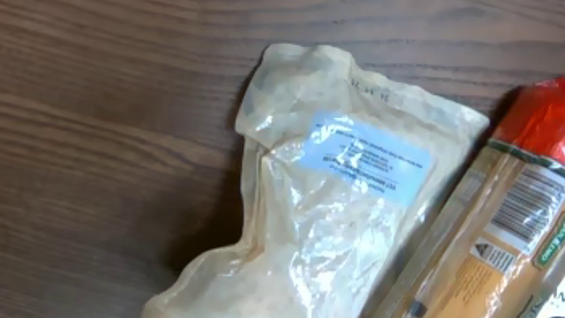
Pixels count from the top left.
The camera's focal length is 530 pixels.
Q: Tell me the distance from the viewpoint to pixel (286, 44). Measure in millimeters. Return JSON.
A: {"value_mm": 313}
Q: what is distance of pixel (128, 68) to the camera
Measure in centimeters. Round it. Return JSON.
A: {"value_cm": 31}
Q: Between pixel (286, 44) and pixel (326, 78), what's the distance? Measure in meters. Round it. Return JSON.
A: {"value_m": 0.04}
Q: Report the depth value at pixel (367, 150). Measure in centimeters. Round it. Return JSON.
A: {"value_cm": 29}
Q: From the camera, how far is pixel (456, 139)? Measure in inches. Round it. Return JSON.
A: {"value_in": 12}
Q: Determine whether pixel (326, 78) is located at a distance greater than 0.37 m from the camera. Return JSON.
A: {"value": false}
